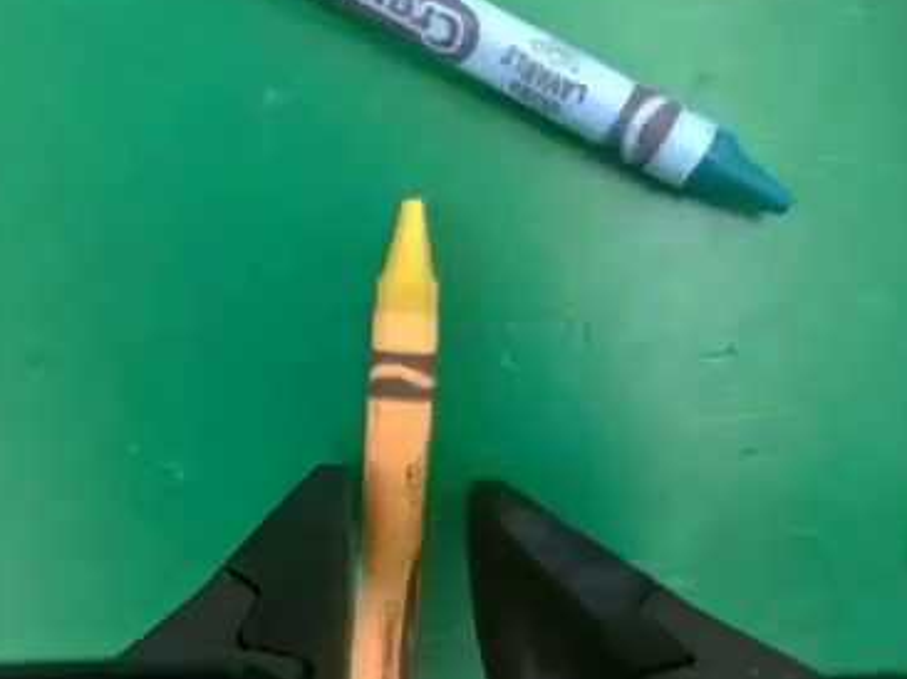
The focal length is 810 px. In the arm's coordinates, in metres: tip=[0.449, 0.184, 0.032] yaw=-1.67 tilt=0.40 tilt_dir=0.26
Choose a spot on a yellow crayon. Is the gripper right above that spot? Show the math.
Yellow crayon: at (397, 422)
Spot straight below the gripper: (427, 513)
Error right in the picture ≈ -0.003 m
Error up in the picture ≈ 0.013 m
Picture right, in the arm's axes = (cos(yaw), sin(yaw)) = (cos(-1.67), sin(-1.67)) = (-0.099, -0.995)
Picture up, in the arm's axes = (-sin(yaw), cos(yaw)) = (0.995, -0.099)
Move = error right * picture right + error up * picture up = -0.003 * (-0.099, -0.995) + 0.013 * (0.995, -0.099) = (0.013, 0.002) m
New position = tip + move = (0.449, 0.184) + (0.013, 0.002) = (0.462, 0.186) m
Distance to move = sqrt(0.013^2 + 0.002^2) = 0.013 m
Lined up (within 0.02 m)? 0.013 < 0.02, so yes
